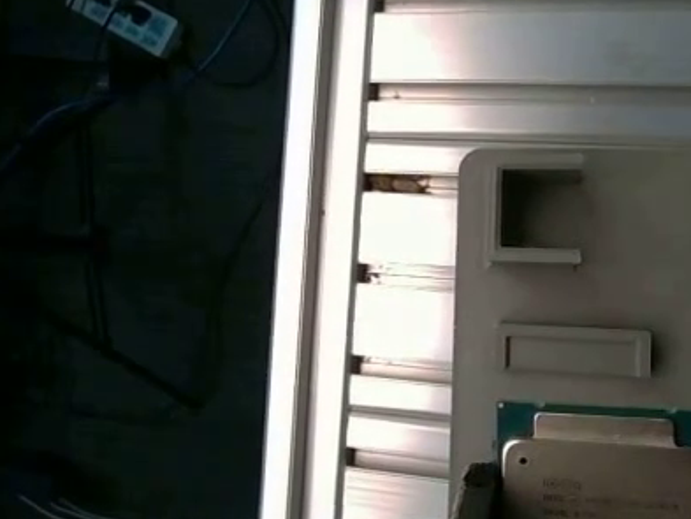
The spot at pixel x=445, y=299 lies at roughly 27.3 centimetres from the camera.
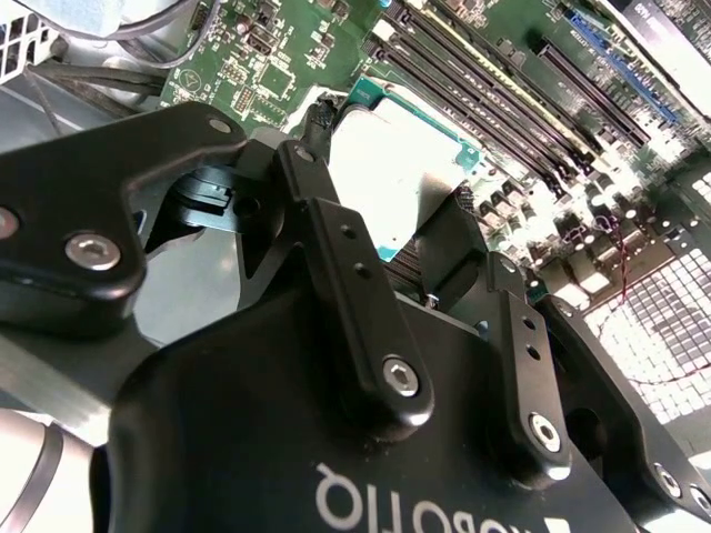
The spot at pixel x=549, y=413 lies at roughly 8.2 centimetres from the camera.
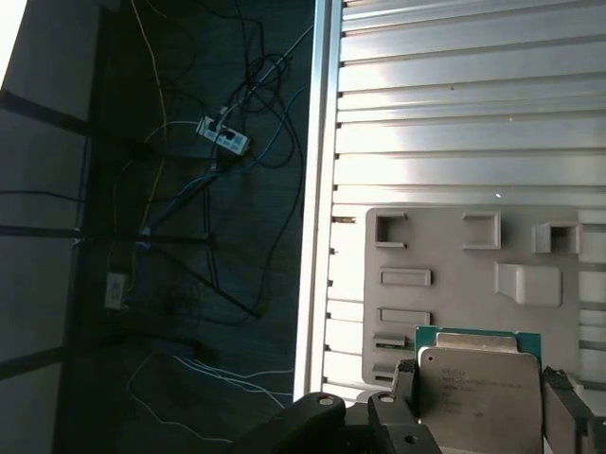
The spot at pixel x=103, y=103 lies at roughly 161.2 centimetres from the camera.
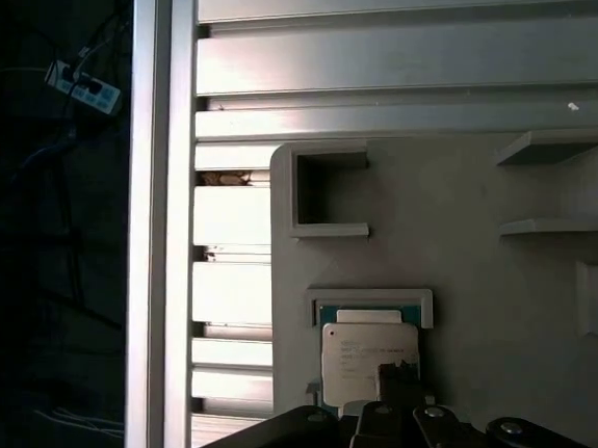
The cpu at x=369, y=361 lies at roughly 17.3 centimetres from the camera.
